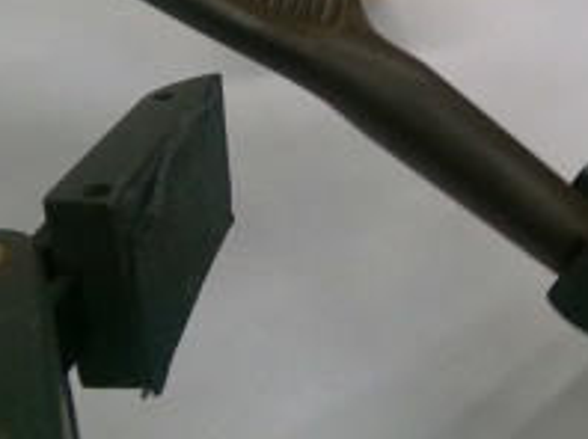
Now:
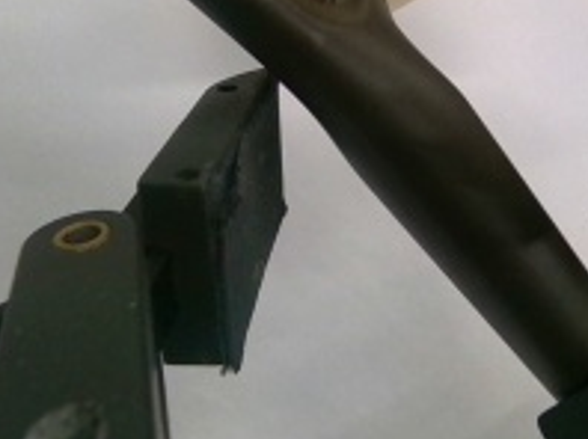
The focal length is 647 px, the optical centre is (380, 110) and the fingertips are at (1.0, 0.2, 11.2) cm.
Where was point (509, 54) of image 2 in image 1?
[508, 16]
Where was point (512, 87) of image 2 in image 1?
[516, 46]
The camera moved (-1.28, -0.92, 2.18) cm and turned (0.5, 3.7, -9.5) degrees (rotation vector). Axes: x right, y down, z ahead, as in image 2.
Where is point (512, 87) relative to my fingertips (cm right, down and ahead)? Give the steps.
In image 1: (516, 46)
Lens distortion: small
With the camera's turn undone = (516, 46) rotated by (-0.5, -3.7, 9.5) degrees = (481, 72)
Disparity in x = 481 - 512 = -31 px
Pixels from centre = 481 - 380 = 101 px
Depth = (focal length * move right - pixels from centre * move ahead) / disparity = (647 * (-1.28) - 101 * 2.18) / (-31) = (-828.16 - 220.18) / (-31) = -1048.34 / (-31) = 33.8 cm
Right of the camera = (x - centre x) * depth / focal length = (512 - 380) * 33.8 / 647 = 6.9 cm
Down from the camera = (y - centre y) * depth / focal length = (87 - 110) * 33.8 / 647 = -1.2 cm
From the fingertips = (right, down, depth) - fingertips = (6.9, -1.2, 33.8) - (1.0, 0.2, 11.2) = (5.9, -1.4, 22.6) cm
Between the fingers? no
